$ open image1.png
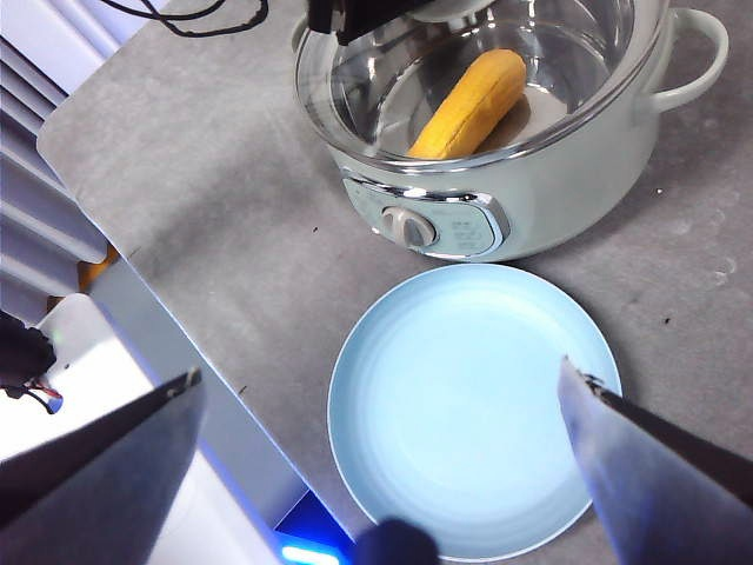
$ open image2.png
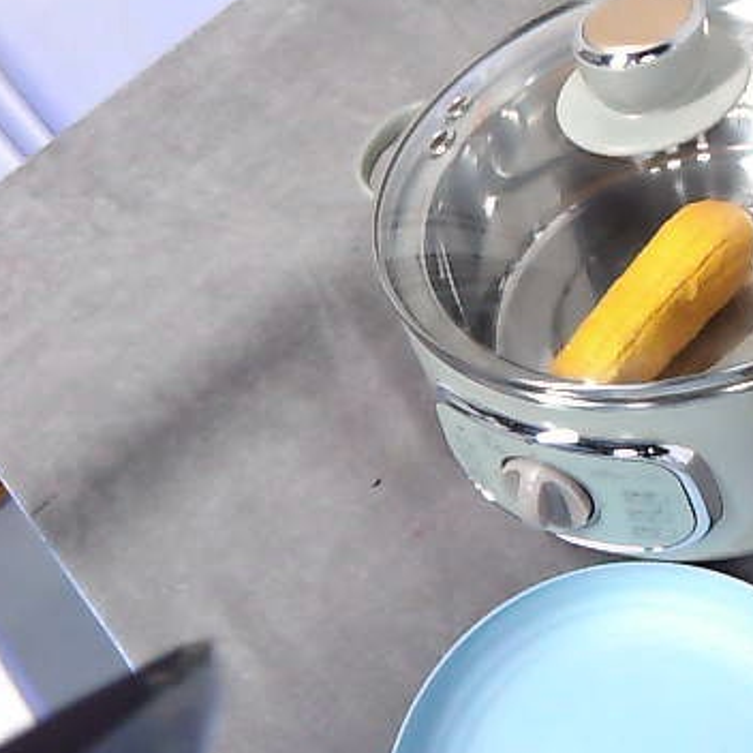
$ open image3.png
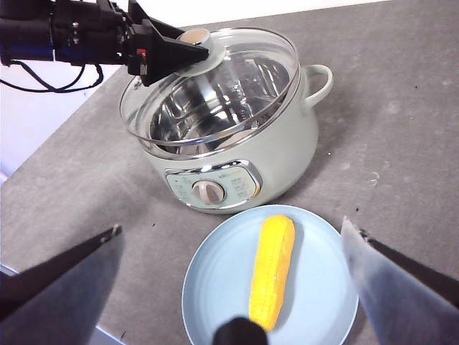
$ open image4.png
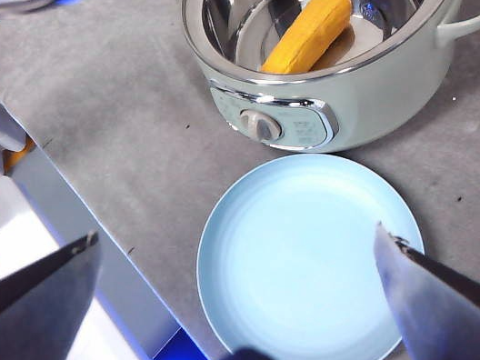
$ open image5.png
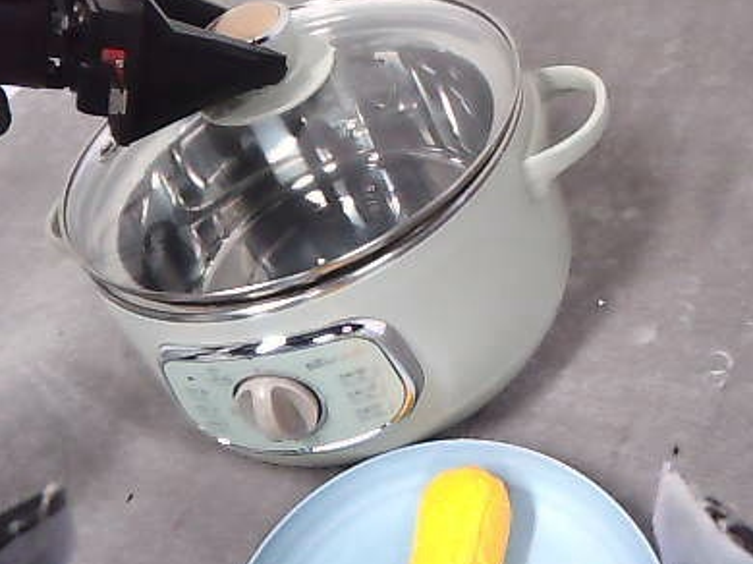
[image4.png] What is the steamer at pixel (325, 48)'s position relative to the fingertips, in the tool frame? right: 83 mm, up: 32 mm, forward: 302 mm
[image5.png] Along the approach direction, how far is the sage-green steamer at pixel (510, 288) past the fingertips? approx. 270 mm
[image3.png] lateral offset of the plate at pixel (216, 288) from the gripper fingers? left: 23 mm
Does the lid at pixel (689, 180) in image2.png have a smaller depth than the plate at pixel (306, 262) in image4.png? nope
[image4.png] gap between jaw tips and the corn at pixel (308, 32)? approx. 297 mm
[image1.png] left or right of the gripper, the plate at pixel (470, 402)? right
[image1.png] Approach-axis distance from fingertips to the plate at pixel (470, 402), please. approx. 203 mm
